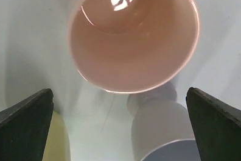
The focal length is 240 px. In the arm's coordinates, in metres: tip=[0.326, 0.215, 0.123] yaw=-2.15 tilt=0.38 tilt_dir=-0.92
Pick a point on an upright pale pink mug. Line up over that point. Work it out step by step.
Upright pale pink mug: pixel (133, 31)
Going straight down, the gripper lands at: (110, 52)
Gap right in the image ~ 0.027 m
Gap up in the image ~ 0.001 m
Image right, in the arm's axes = (cos(yaw), sin(yaw)) = (cos(-2.15), sin(-2.15)) = (-0.547, -0.837)
Image up, in the arm's axes = (-sin(yaw), cos(yaw)) = (0.837, -0.547)
Move = gap right * image right + gap up * image up = 0.027 * (-0.547, -0.837) + 0.001 * (0.837, -0.547) = (-0.014, -0.023) m
Target = tip + move = (0.326, 0.215) + (-0.014, -0.023) = (0.312, 0.192) m
Length of the move = sqrt((-0.014)**2 + (-0.023)**2) = 0.027 m
Lined up to begin with (within 0.02 m)? 0.027 >= 0.02, so no
